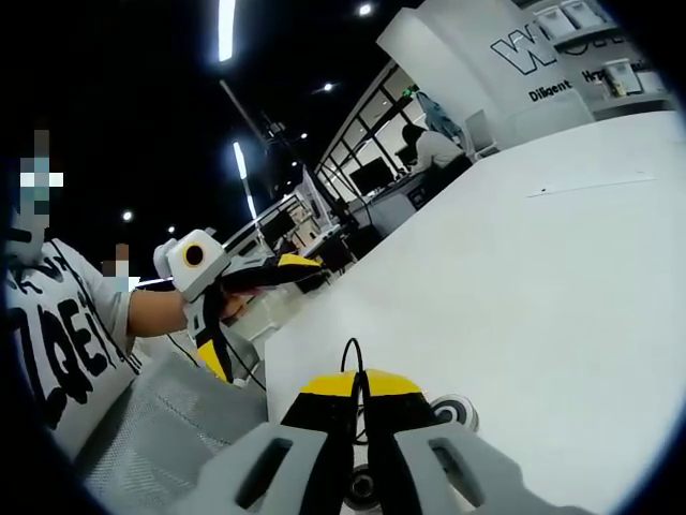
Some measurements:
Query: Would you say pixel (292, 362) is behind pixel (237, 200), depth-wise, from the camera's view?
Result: no
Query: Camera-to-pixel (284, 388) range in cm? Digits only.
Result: 31.7
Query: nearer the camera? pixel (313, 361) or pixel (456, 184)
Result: pixel (313, 361)
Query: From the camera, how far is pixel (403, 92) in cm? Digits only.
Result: 280.7
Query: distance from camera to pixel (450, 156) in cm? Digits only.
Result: 181.5
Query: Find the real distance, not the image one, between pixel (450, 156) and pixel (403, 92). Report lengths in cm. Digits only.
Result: 199.0
